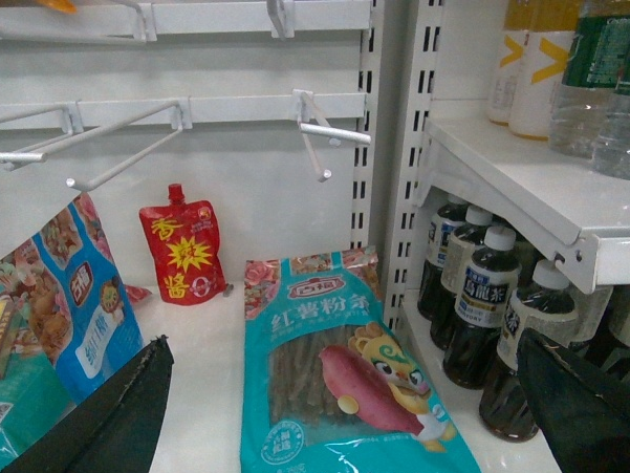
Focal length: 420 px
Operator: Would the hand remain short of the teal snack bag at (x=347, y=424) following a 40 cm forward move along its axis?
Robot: no
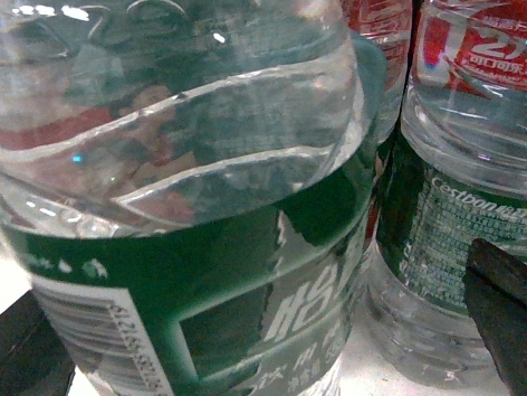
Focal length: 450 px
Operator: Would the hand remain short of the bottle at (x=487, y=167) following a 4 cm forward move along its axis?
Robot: no
